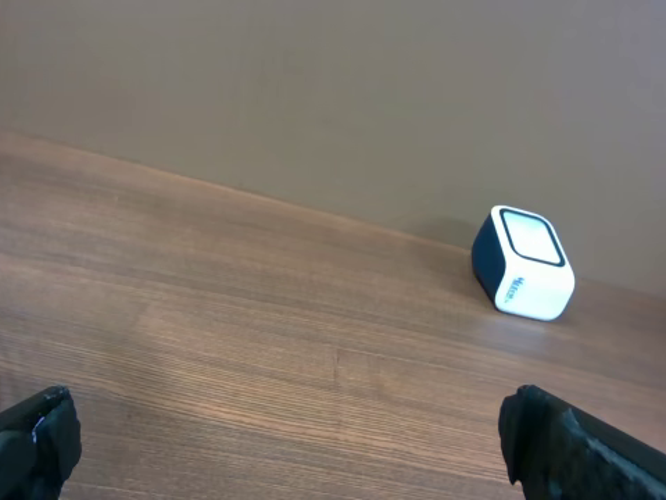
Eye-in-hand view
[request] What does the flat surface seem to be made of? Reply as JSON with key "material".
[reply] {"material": "wood"}
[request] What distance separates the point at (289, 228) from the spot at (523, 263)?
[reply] Around 272 mm.
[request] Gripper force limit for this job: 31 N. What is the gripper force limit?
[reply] 31 N
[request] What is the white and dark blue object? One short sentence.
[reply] It is a small box-like object with rounded corners and a light panel on one face.
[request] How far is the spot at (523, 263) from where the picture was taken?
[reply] Around 519 mm.
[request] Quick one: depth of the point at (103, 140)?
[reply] Around 582 mm.
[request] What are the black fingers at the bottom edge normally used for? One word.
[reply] Gripping
